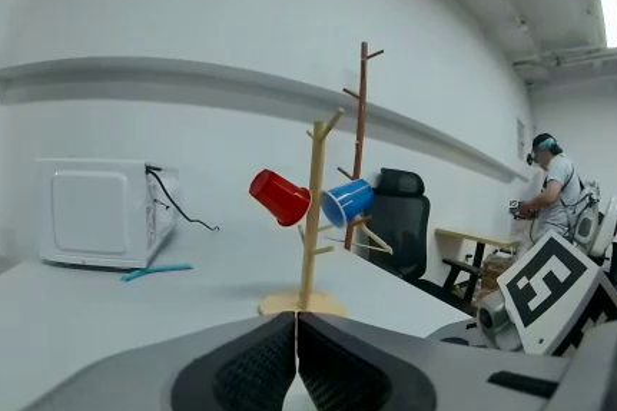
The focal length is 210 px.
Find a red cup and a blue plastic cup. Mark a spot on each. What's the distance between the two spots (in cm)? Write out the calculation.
Red cup: at (285, 199), depth ≈ 31.5 cm
Blue plastic cup: at (342, 202), depth ≈ 33.3 cm
Offset in the image plane ≈ 8.9 cm
Depth offset = 33.3 - 31.5 = 1.8 cm
Straight-line distance = √(offset in the image plane² + depth offset²) = √(8.9² + 1.8²) = 9.1 cm
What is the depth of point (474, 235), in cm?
141.1
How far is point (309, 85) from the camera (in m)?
1.00
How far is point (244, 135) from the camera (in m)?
1.05
